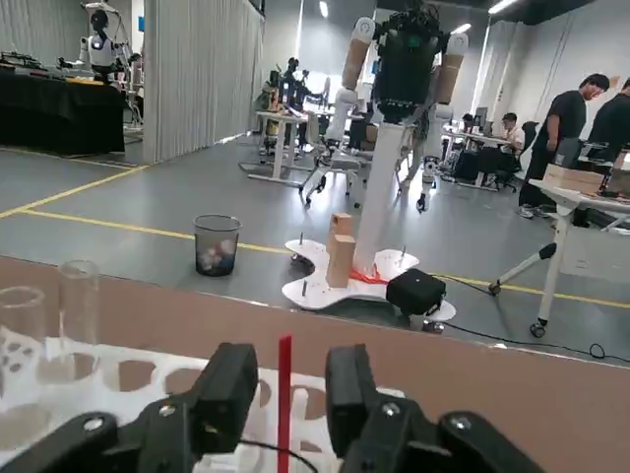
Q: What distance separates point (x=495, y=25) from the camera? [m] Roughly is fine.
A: 6.4
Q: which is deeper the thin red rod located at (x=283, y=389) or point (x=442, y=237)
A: point (x=442, y=237)
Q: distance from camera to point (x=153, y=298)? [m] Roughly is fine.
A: 0.4
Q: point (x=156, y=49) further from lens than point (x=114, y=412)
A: yes
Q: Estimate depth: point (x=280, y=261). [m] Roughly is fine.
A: 2.4
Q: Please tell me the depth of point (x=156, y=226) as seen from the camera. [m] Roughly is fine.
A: 2.6
